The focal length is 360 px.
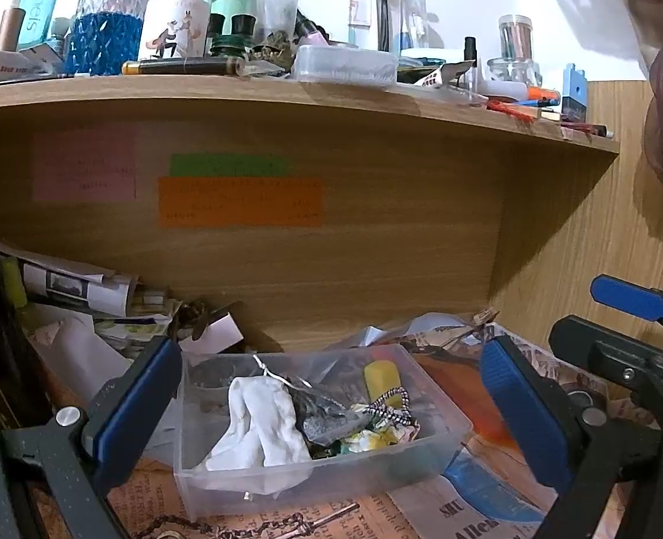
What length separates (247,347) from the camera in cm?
45.4

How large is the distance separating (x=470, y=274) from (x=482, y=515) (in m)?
0.40

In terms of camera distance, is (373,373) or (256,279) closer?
(373,373)

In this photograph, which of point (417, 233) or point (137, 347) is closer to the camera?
point (137, 347)

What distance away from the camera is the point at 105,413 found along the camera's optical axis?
68 millimetres

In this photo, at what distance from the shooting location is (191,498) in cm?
22.5

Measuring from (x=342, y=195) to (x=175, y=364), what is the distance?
15.43 inches

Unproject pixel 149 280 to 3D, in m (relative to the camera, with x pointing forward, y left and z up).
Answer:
(0.422, 0.231, -0.017)

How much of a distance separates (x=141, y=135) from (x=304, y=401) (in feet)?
1.12

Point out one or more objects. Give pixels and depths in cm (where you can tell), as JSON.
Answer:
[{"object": "clear plastic bin", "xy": [320, 480]}, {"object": "shelf", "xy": [244, 98], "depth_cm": 19.8}, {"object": "white cloth", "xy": [261, 422], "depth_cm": 27.2}, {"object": "yellow sponge", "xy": [382, 377], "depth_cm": 38.8}]

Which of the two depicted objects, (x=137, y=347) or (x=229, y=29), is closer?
(x=229, y=29)

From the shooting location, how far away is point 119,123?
347 millimetres

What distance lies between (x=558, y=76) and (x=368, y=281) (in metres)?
0.40

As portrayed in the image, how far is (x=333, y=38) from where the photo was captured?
0.39 m

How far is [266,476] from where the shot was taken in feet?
0.78

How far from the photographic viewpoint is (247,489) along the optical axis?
239 millimetres

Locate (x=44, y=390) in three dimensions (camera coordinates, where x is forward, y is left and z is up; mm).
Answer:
(229, 247, -112)

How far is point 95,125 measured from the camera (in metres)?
0.34
